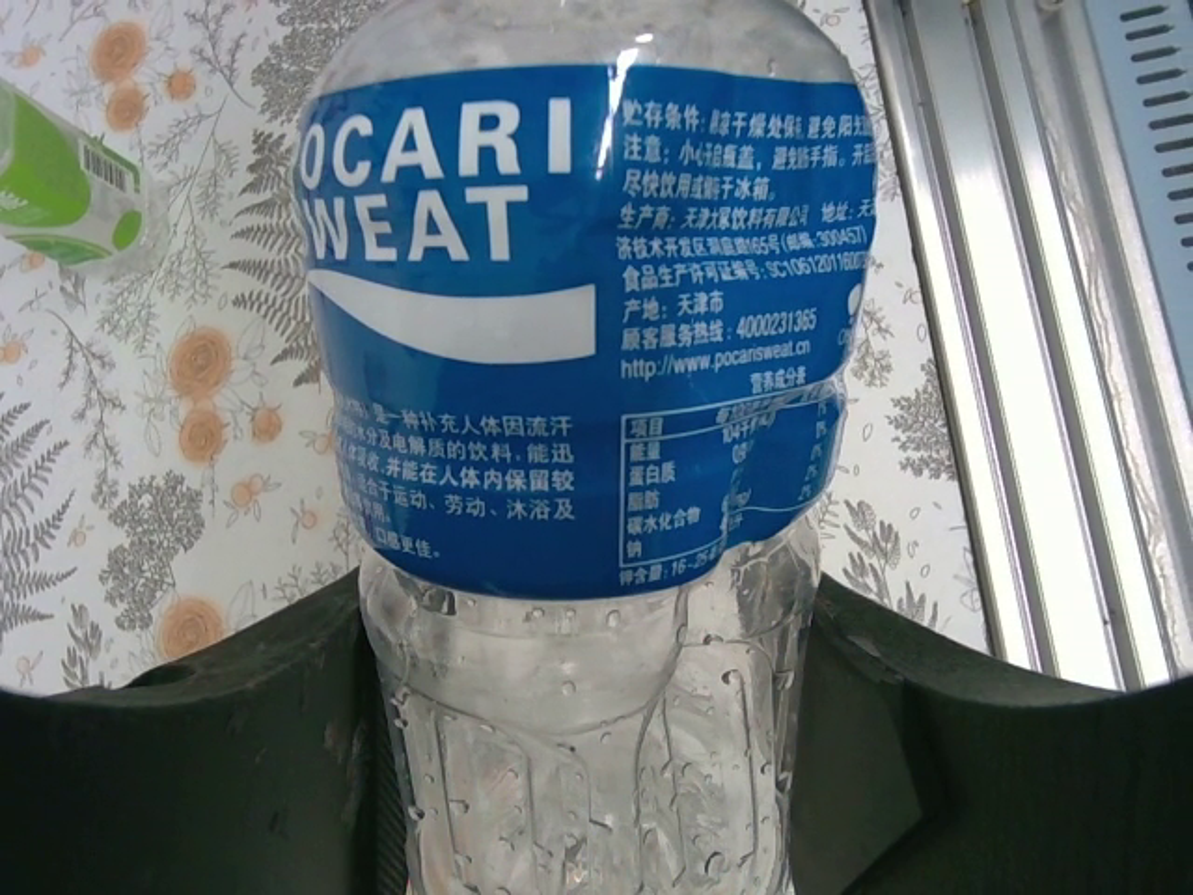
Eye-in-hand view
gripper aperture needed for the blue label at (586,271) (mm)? About 55 millimetres.
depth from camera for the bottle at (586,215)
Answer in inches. About 2.3 inches.
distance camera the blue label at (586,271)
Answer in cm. About 6.1 centimetres.
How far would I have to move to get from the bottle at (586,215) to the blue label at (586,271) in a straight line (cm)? About 0.4 centimetres.
